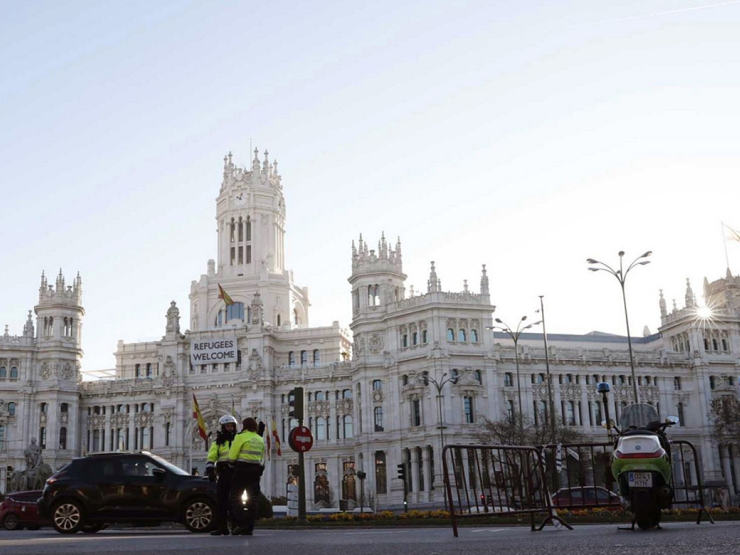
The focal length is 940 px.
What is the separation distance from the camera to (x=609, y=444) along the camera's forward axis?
1611 centimetres

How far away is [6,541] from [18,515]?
19.6m

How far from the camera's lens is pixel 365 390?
3095 inches

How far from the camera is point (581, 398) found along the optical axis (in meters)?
80.0

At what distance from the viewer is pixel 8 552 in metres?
10.6

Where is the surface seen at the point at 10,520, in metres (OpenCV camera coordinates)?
(-12.72, 8.62, 33.20)

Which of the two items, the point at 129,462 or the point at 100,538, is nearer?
the point at 100,538

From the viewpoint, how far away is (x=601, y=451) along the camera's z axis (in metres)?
68.9

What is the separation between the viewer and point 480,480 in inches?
700

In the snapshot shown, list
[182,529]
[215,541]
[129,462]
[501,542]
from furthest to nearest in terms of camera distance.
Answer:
[182,529] → [129,462] → [215,541] → [501,542]

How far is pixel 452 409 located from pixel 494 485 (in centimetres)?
5510

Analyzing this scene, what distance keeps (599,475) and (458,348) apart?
50.4ft

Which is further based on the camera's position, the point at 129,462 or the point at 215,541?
the point at 129,462

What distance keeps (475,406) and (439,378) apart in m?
3.66

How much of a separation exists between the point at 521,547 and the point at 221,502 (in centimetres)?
849

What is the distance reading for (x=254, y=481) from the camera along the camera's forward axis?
16826 mm

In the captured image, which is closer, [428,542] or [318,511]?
[428,542]

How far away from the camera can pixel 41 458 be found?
73968 mm

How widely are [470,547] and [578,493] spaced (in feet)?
95.3

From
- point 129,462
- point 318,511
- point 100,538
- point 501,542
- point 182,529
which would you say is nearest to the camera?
point 501,542

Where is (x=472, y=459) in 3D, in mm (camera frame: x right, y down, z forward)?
(1898, 3380, 17516)

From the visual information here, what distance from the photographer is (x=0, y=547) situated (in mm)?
11672

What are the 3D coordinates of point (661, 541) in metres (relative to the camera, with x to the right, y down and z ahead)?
(3.20, 2.89, 10.32)
